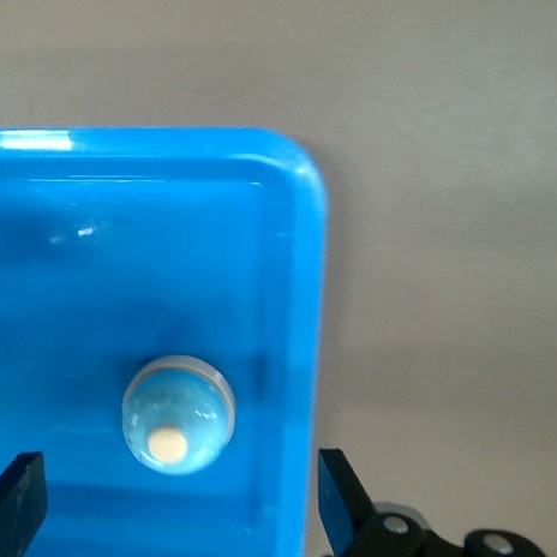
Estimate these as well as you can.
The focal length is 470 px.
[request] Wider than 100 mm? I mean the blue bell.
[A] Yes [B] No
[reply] [B]
